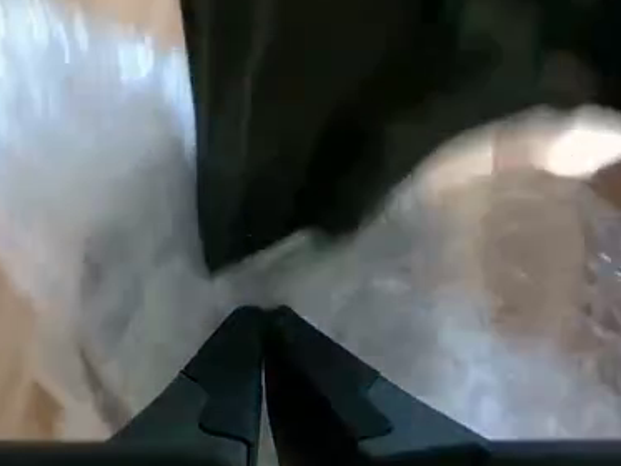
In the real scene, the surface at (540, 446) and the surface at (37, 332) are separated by 17 cm, point to point.
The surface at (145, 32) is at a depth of 21 cm.
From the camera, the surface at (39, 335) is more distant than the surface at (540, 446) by 13 cm.
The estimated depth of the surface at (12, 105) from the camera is 17 cm.
